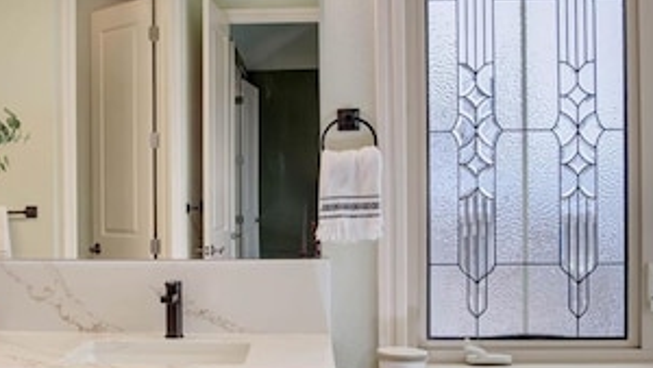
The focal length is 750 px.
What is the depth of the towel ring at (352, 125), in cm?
213.5
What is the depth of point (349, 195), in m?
2.051
